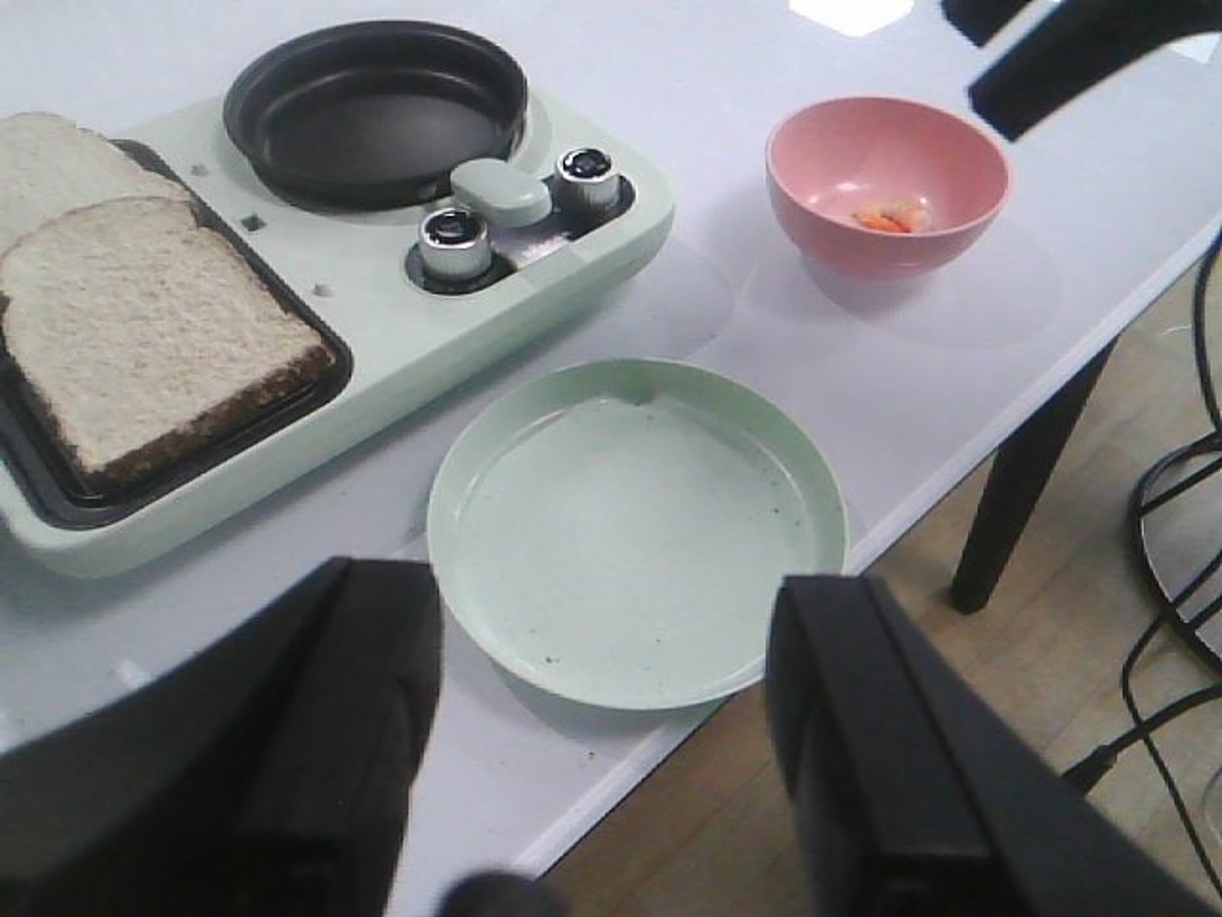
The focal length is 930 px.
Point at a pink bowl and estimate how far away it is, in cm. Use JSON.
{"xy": [842, 153], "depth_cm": 57.7}
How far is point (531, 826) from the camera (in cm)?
35.0
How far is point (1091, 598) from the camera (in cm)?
130.8
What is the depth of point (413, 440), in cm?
46.7
